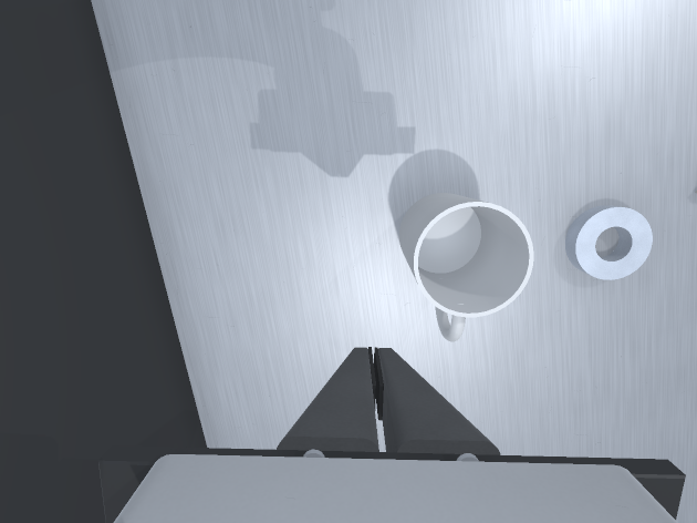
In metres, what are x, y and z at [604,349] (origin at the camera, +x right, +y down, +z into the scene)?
(0.258, 0.088, 0.393)

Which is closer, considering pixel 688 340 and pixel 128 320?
pixel 128 320

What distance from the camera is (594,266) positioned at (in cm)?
35.5

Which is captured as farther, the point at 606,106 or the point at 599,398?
the point at 599,398

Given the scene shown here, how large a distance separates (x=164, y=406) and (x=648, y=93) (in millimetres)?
519

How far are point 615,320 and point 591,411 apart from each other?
0.101m

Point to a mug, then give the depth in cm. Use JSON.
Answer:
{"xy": [465, 256], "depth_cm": 37.3}

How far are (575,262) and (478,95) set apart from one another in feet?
0.577

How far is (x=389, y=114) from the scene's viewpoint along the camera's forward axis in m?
0.351

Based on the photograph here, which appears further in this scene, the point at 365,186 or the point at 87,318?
the point at 365,186

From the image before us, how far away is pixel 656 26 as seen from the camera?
32.7 centimetres

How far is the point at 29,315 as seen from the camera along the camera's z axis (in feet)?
0.788

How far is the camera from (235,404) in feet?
1.392

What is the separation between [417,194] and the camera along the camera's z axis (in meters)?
0.366

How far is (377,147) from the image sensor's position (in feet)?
1.175

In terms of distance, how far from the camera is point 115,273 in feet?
1.064

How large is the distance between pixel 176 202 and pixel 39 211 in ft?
0.419

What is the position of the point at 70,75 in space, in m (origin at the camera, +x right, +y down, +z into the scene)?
(-0.217, -0.145, 0.303)
